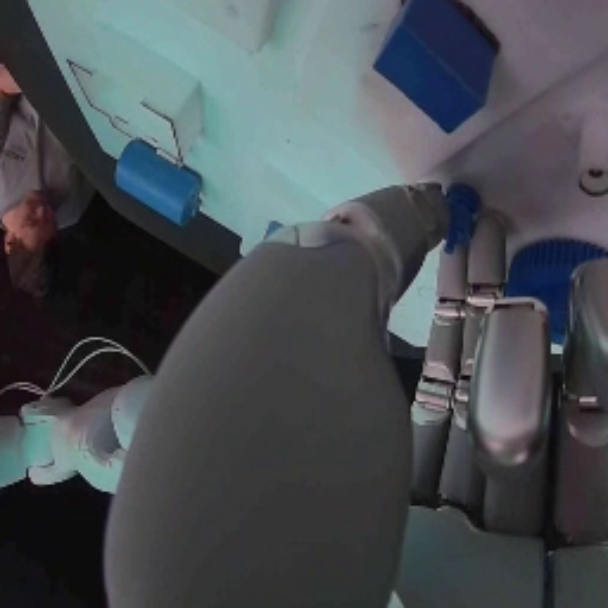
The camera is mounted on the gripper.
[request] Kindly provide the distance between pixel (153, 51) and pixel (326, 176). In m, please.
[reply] 0.098 m
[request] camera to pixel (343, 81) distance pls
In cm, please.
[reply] 9.1 cm
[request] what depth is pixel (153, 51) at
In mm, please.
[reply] 132 mm
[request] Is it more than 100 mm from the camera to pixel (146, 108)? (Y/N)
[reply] Y
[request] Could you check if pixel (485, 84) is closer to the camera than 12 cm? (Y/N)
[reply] Y
